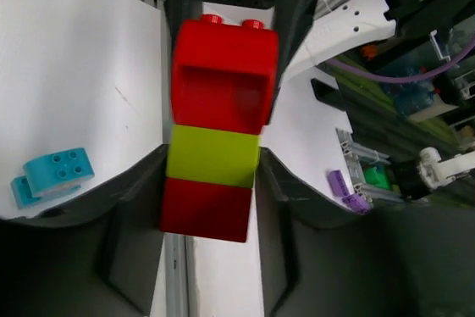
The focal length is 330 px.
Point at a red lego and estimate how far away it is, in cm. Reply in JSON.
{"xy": [224, 63], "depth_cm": 10.5}
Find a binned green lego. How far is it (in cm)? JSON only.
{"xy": [212, 156], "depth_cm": 11.8}
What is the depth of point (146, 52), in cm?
58.7
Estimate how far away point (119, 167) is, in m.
0.454
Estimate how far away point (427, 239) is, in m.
0.033
